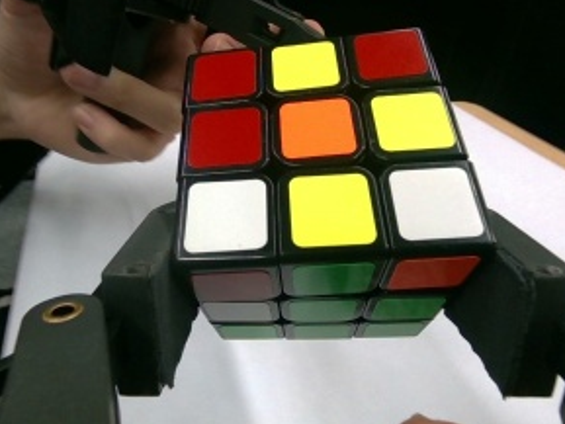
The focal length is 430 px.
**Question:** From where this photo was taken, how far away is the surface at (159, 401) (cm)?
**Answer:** 19.8 centimetres

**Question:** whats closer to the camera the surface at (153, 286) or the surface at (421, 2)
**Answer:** the surface at (153, 286)

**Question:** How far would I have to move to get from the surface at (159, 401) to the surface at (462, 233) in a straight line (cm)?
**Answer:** 17.5 centimetres

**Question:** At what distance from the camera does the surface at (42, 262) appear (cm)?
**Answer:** 26.8 centimetres

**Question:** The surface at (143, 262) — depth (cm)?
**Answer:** 6.8 centimetres

